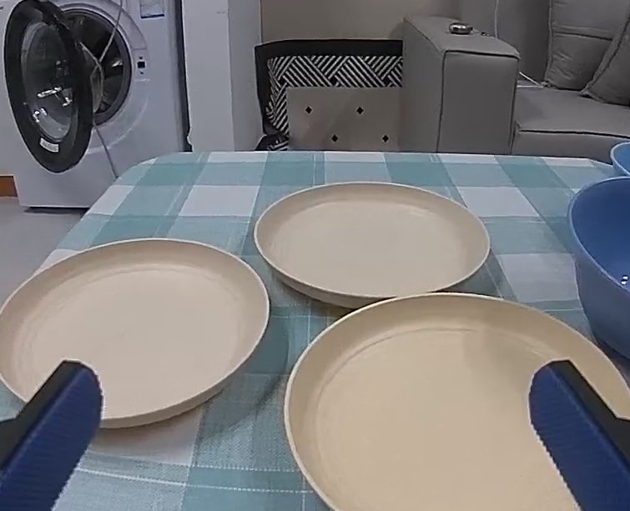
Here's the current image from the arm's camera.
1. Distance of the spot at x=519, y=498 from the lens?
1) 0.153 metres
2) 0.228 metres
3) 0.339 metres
2
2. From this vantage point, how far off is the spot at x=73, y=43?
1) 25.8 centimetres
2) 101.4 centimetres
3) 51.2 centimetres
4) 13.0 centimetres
2
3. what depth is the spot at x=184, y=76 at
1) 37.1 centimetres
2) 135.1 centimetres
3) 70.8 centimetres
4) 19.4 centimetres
2
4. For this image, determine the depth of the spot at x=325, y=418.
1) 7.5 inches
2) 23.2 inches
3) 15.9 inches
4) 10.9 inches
4
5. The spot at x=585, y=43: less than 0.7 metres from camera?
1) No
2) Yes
1
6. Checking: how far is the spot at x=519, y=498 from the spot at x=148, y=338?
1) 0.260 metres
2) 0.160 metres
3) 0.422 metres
1
